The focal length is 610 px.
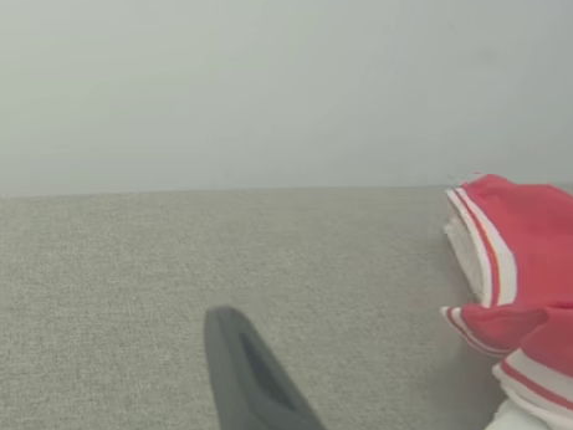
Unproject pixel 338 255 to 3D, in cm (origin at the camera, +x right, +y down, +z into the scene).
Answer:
(3.0, 2.5, 39.5)

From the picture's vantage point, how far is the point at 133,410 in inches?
9.54

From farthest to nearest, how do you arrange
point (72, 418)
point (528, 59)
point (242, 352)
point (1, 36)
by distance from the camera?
1. point (528, 59)
2. point (1, 36)
3. point (72, 418)
4. point (242, 352)

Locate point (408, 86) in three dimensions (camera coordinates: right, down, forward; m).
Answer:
(0.124, -0.137, 0.736)

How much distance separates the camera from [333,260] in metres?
0.391

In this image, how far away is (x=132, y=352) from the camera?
27.6cm

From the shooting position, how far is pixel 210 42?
2.074ft

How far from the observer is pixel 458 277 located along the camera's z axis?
393 millimetres

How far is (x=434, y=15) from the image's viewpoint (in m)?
0.710

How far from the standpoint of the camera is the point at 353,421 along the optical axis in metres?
0.265

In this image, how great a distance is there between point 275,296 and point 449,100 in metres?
0.486

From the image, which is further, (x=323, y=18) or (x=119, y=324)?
(x=323, y=18)

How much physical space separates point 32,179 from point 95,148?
0.075m

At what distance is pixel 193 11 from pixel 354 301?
38.0 cm

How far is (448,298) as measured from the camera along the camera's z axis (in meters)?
0.369

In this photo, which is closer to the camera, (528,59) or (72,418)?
(72,418)

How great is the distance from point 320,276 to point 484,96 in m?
0.480

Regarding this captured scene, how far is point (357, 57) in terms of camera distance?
69.9 centimetres

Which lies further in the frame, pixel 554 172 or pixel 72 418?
pixel 554 172

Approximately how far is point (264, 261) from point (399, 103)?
416mm

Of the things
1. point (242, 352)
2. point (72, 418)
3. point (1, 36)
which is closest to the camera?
point (242, 352)

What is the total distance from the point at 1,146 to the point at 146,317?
1.264 ft

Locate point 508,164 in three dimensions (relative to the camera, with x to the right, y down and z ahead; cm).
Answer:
(25.5, -5.6, 83.1)
